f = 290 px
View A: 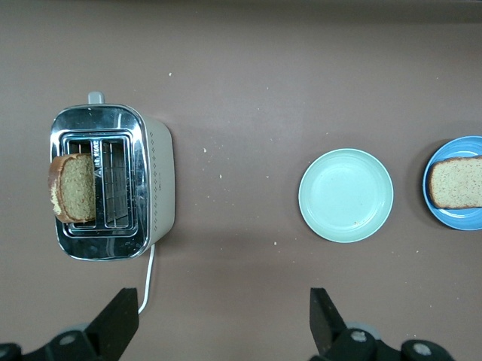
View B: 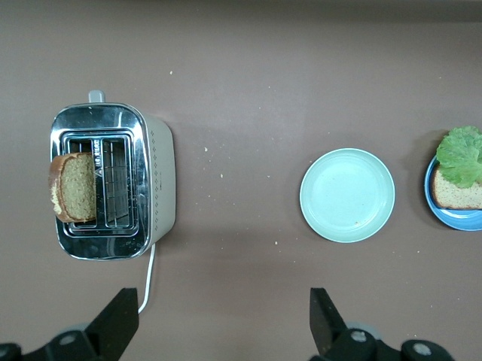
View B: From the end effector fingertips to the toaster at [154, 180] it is 35cm.
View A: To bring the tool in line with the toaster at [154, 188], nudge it left.
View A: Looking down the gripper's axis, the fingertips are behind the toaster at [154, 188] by 32cm.
